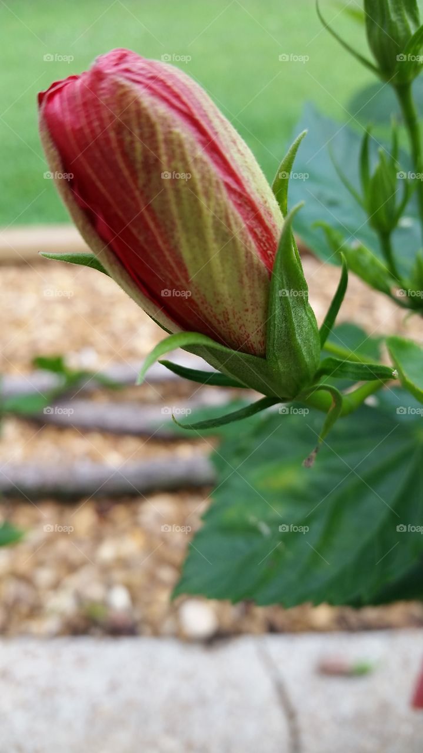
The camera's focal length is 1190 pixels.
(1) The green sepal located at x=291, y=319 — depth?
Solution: 25.5 cm
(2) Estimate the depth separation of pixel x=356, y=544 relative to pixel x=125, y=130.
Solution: 14.0 cm
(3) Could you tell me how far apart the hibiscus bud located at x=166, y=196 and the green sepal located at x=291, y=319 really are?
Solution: 3.9 cm
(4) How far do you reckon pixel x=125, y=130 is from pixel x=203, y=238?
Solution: 2.7 cm
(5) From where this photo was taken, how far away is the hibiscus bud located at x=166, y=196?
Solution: 24.0 cm
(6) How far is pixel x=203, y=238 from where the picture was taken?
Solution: 24.5 cm
